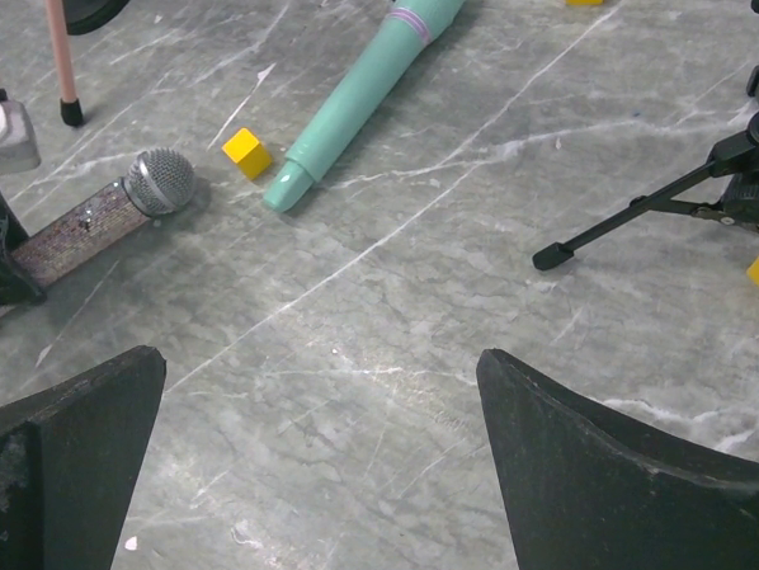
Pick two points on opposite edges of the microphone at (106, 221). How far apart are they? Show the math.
Real size ≈ 15.9 cm
Opposite edges: (33, 277), (187, 160)
Size in pixels = √((187 - 33)² + (277 - 160)²) = 193 px
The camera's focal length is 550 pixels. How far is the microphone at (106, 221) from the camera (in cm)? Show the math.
Distance from the camera = focal length · real size / size in pixels = 550 · 15.9 / 193 = 45.3 cm
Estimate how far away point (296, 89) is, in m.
0.47
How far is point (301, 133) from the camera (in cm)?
44.6
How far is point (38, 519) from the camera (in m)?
0.09
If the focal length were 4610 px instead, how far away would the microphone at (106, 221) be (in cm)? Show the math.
Distance from the camera = focal length · real size / size in pixels = 4610 · 15.9 / 193 = 379.8 cm
